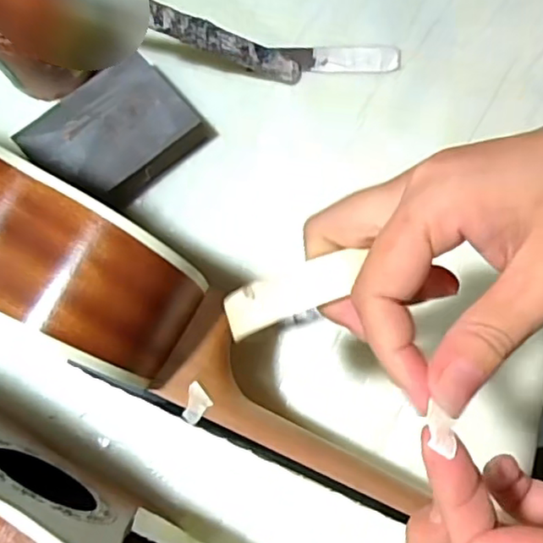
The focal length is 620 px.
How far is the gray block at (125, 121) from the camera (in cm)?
40.2
